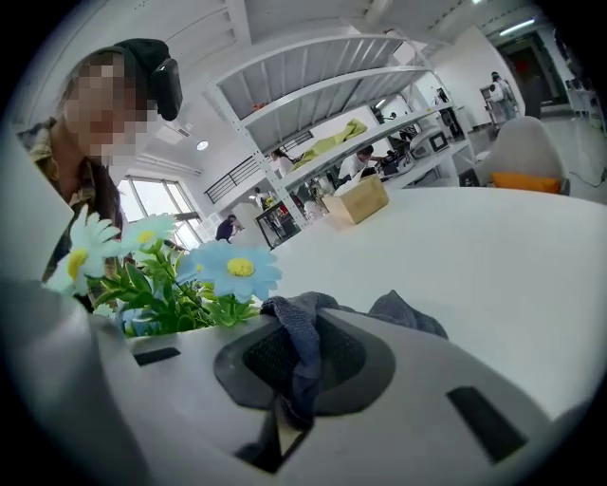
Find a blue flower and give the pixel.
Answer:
[233,270]

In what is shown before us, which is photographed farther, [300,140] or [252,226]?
[300,140]

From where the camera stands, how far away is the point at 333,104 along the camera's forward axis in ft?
3.231

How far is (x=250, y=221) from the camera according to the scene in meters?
2.694

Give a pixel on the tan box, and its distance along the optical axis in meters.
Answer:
(357, 201), 0.332 meters

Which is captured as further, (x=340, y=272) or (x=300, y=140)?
(x=300, y=140)

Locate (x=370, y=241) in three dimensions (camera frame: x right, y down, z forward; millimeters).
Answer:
(117, 7, 249)

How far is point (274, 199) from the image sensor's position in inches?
97.30

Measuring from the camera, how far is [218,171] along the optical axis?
607.1 cm

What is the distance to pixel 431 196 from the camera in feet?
0.799

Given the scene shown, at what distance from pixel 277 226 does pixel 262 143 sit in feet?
8.526

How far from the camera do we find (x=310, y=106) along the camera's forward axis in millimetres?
863

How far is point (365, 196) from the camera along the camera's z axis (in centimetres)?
33.0

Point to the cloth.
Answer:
(296, 351)

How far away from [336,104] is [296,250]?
1.400 meters

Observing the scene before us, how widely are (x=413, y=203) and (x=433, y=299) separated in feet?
0.794

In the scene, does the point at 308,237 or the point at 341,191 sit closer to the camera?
the point at 341,191

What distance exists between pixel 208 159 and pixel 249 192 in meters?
2.703

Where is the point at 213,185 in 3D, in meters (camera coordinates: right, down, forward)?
(-4.754, -2.670, 6.393)

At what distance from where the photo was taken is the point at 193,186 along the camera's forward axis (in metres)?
5.670
